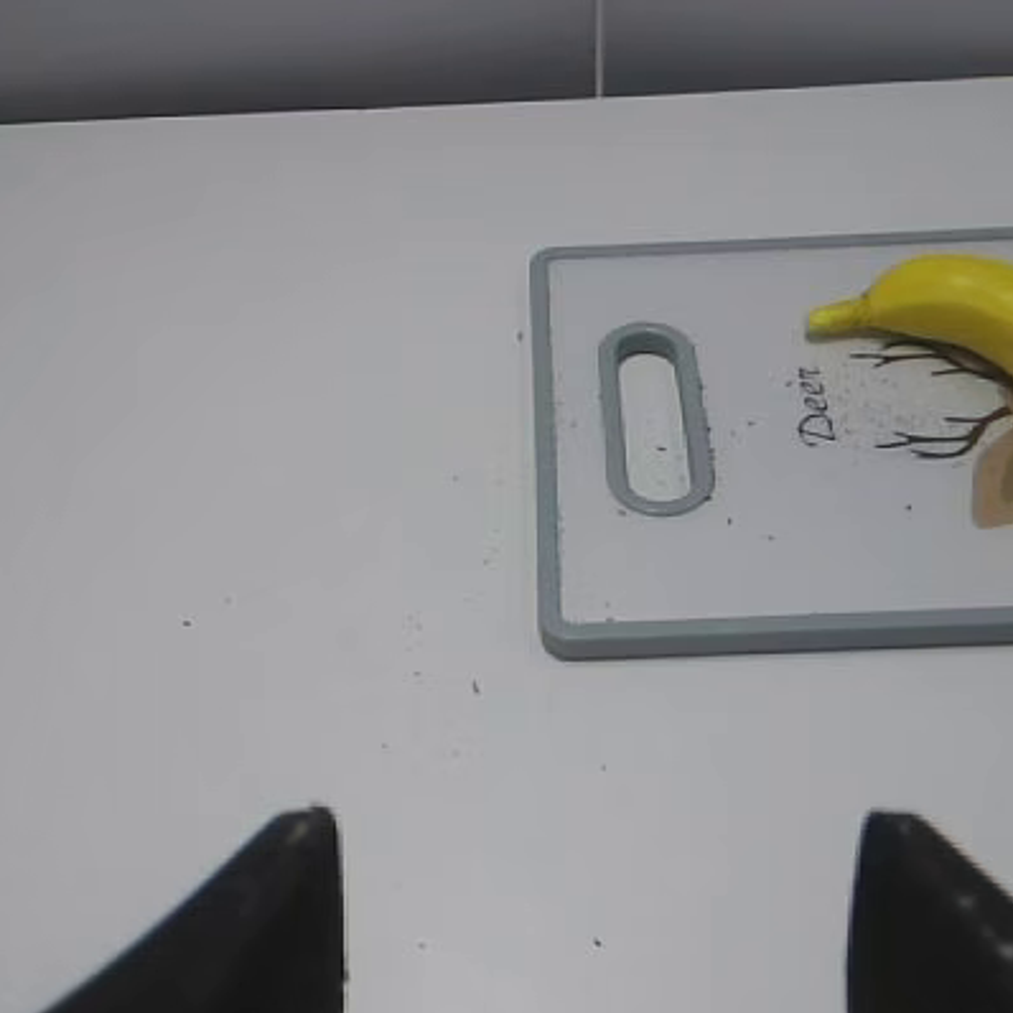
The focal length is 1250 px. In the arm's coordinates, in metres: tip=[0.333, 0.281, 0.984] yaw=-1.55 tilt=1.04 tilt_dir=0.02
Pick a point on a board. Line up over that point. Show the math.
Board: at (851, 495)
Spot straight below the gripper: below the picture
Gap right in the picture ≈ 0.101 m
Gap up in the picture ≈ 0.261 m
Picture right, in the arm's axes = (cos(yaw), sin(yaw)) = (cos(-1.55), sin(-1.55)) = (0.021, -1.000)
Picture up, in the arm's axes = (-sin(yaw), cos(yaw)) = (1.000, 0.021)
Move = gap right × picture right + gap up × picture up = 0.101 × (0.021, -1.000) + 0.261 × (1.000, 0.021) = (0.263, -0.096) m
Target = tip + move = (0.333, 0.281) + (0.263, -0.096) = (0.596, 0.185) m
Length of the move = √(0.263² + (-0.096)²) = 0.280 m
Lined up before moving (within 0.02 m)? 0.280 ≥ 0.02, so no
